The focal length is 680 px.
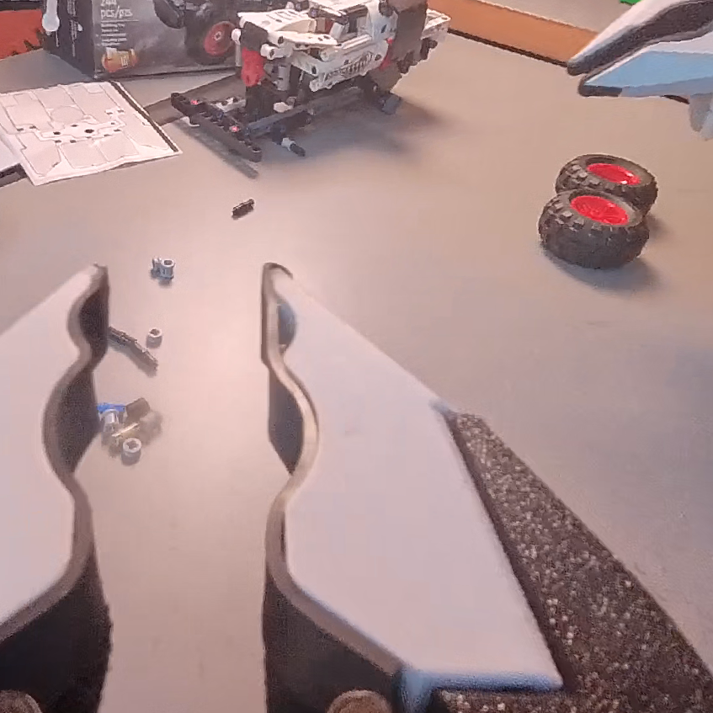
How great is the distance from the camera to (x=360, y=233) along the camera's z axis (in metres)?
0.413

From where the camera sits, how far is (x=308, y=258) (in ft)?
1.256

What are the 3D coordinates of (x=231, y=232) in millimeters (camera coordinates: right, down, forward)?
(-77, -72, 387)

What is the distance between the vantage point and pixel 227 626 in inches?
8.59

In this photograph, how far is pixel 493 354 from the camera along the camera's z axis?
1.161ft

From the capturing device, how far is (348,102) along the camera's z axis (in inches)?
21.81

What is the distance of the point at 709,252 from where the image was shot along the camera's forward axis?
469 millimetres

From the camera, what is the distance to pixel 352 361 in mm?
109

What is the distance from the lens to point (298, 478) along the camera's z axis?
0.088m

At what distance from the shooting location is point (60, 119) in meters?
0.440
